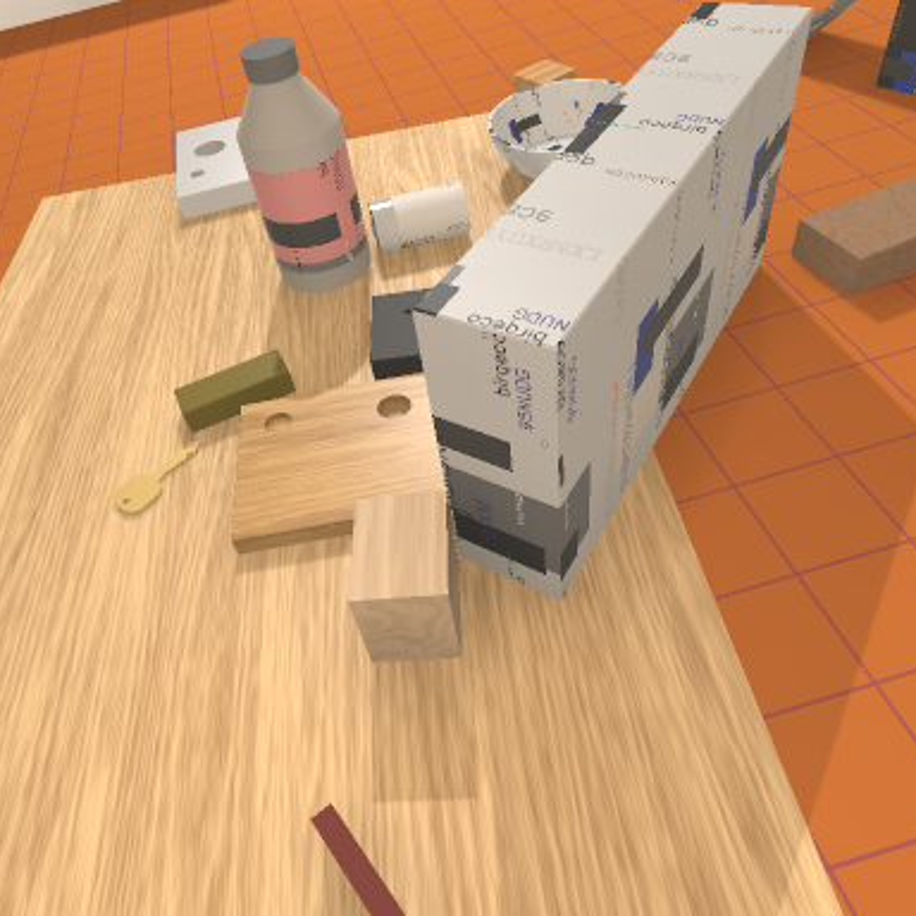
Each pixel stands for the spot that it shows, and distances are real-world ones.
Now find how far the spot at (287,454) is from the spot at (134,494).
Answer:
8.3 centimeters
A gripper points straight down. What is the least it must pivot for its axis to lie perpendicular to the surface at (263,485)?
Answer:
0°
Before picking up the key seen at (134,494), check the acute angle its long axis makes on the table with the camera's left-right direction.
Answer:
52°
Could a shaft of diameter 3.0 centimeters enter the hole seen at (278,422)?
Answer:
no
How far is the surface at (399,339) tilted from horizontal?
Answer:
0°
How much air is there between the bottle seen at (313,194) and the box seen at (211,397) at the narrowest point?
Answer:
7.3 centimeters
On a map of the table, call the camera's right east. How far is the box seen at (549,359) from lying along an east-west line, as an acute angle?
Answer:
59°
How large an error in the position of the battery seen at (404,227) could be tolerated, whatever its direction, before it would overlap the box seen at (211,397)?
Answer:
11.1 centimeters
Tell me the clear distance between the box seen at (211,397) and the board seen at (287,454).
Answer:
0.6 centimeters
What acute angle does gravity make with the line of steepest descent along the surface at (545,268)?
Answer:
90°
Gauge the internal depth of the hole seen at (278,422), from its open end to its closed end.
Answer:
0.4 centimeters
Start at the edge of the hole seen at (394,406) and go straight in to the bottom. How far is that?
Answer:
0.7 centimeters
